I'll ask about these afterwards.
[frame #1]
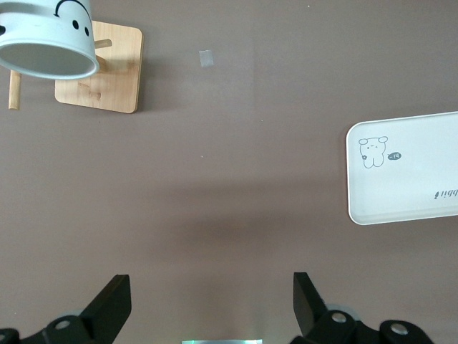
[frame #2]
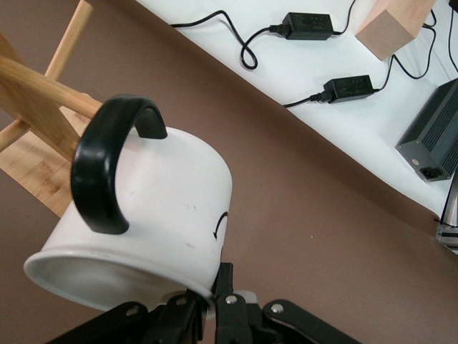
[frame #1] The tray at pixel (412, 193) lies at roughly 0.585m from the camera.
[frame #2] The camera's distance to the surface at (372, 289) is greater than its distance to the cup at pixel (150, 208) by 0.440m.
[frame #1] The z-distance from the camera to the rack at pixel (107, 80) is 0.537m.
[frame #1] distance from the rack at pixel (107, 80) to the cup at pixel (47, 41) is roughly 0.293m
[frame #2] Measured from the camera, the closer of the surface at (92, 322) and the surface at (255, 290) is the surface at (92, 322).
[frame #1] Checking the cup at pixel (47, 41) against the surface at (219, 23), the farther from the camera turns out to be the surface at (219, 23).
